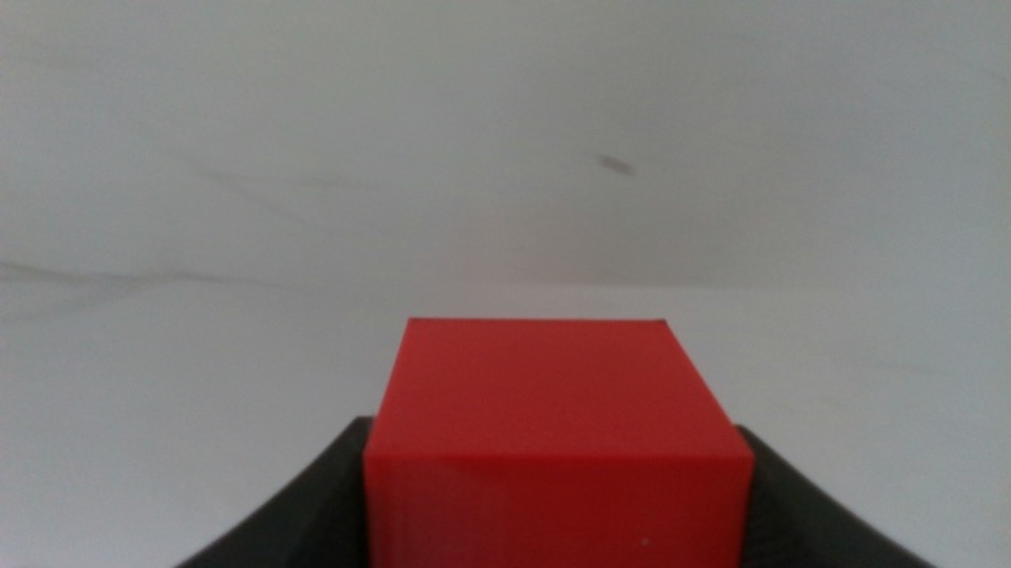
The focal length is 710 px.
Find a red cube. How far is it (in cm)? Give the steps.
Position in the image: (559, 458)
Edge pixels: (368, 443), (744, 443)
Size in pixels = 744 - 368 = 376 px
Actual size: about 5.4 cm
Distance = focal length * actual size / size in pixels = 710 * 5.4 / 376 = 10.2 cm
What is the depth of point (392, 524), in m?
0.097
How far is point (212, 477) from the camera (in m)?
0.199
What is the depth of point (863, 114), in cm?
18.2
